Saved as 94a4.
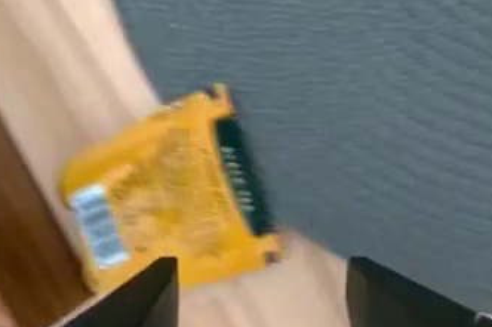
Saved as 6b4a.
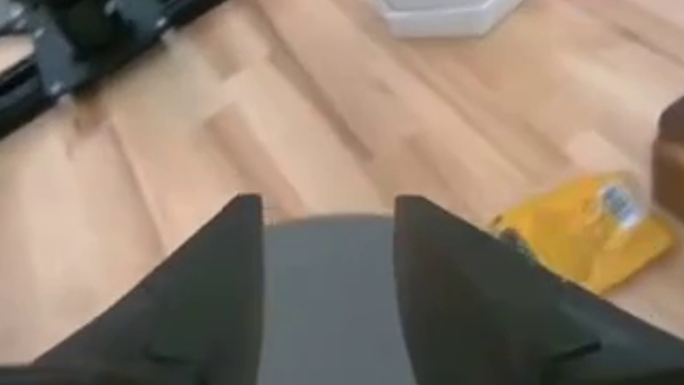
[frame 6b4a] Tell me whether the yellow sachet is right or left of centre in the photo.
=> right
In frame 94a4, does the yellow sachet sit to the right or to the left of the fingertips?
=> left
